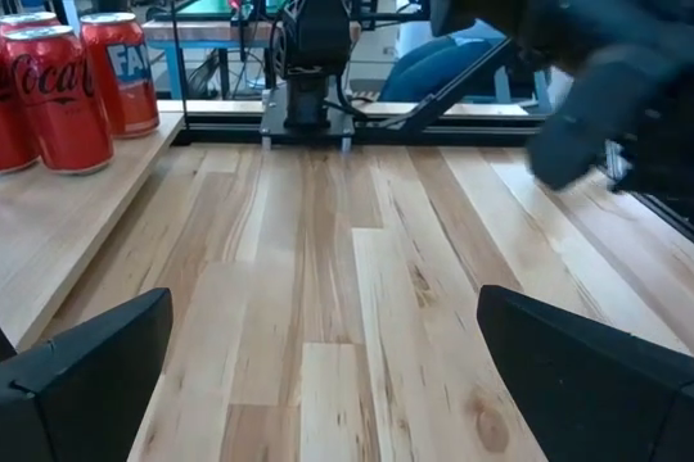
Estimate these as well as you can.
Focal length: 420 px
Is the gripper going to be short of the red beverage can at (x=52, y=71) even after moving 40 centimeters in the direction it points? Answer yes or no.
no
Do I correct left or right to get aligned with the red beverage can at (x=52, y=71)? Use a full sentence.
To center on the red beverage can at (x=52, y=71), the arm must translate left.
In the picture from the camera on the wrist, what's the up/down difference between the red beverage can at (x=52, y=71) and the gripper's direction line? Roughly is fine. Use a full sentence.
Seen from the wrist camera, the red beverage can at (x=52, y=71) sits off the gripper axis vertically, at 7 centimeters up.
